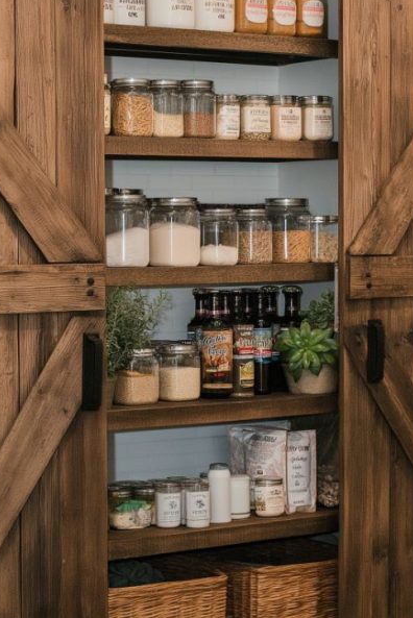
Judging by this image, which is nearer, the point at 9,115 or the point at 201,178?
the point at 9,115

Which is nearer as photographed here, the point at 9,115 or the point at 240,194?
the point at 9,115

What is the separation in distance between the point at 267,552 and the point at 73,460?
104cm

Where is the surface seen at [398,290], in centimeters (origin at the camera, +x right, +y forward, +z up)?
(58, 404, 6)

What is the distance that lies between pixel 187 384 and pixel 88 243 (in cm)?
61

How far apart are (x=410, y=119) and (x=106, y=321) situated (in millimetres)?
1132

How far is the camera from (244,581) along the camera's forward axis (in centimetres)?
402

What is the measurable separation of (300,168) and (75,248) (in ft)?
3.98

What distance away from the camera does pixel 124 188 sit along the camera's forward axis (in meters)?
4.13

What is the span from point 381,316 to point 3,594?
141 cm

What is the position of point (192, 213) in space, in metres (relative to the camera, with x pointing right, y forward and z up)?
(-0.04, 3.92, 0.28)

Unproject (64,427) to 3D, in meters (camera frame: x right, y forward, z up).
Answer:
(-0.38, 3.50, -0.31)

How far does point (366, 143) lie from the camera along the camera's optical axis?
13.0 ft

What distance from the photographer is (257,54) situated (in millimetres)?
4266

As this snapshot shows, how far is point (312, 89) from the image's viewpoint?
14.5 feet

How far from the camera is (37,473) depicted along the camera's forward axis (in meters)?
3.47

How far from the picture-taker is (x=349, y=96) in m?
3.94

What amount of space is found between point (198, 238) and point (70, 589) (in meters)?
1.09

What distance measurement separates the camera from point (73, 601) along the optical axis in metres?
3.55

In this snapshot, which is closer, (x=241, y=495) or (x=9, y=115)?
(x=9, y=115)

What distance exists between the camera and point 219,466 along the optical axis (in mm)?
4022
